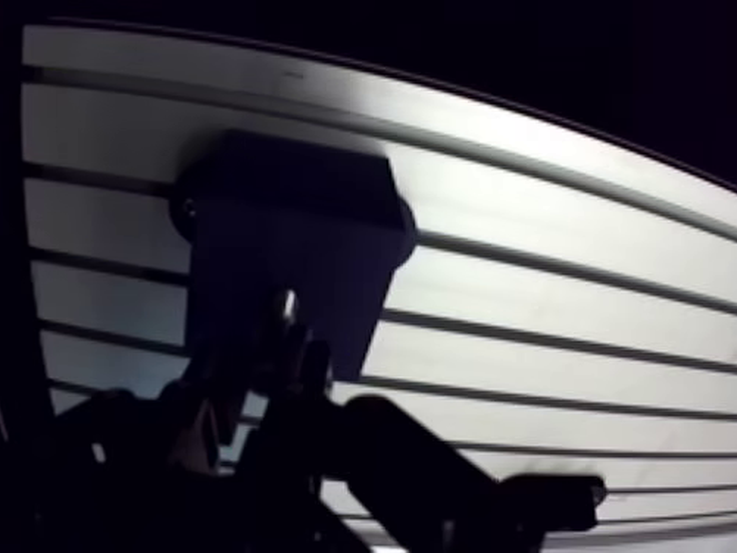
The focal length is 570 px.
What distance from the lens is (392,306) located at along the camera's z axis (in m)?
0.30

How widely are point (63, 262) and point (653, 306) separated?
34.5 cm

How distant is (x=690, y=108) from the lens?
250mm

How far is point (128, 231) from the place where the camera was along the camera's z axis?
266 millimetres

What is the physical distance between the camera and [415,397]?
343 mm

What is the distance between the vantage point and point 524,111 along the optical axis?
0.25 meters

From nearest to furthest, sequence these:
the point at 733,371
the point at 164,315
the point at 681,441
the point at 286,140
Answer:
the point at 286,140 < the point at 164,315 < the point at 733,371 < the point at 681,441

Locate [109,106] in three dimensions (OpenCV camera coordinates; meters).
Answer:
(-0.118, -0.078, 0.230)

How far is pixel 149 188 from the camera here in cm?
25.8

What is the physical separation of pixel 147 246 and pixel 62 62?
0.337 feet

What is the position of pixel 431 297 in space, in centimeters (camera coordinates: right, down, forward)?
(3.4, 1.1, 30.0)

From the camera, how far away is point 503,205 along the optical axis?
0.27 m

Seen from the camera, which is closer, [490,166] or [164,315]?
[490,166]

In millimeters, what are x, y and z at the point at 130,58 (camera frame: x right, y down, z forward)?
(-104, -96, 219)

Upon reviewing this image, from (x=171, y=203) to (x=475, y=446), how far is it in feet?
0.86

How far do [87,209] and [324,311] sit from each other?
140 mm

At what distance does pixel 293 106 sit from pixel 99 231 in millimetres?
118

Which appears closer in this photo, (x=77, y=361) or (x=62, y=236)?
(x=62, y=236)

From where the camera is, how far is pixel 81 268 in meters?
0.28

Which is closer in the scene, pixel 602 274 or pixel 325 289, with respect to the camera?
pixel 325 289

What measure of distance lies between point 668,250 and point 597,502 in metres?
0.23

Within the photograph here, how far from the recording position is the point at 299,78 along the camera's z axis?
23.2 cm

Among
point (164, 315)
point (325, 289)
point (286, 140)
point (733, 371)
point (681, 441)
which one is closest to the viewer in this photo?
point (325, 289)
